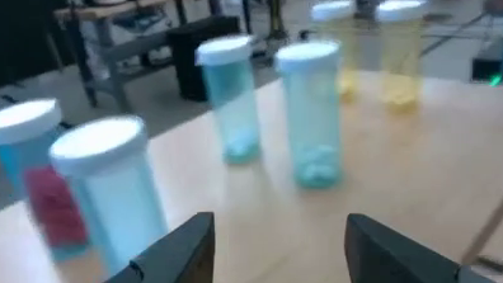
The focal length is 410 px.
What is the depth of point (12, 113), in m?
0.159
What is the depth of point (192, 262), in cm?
7.6
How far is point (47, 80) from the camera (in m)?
3.833
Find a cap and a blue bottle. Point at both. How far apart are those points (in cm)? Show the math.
Cap: pixel (26, 119), depth: about 14.9 cm
Blue bottle: pixel (308, 61), depth: about 16.4 cm
Gap across the image: about 10.8 cm
Depth gap = 16.4 - 14.9 = 1.5 cm
Total distance = sqrt(gap across the image^2 + depth gap^2) = sqrt(10.8^2 + 1.5^2) = 10.9 cm
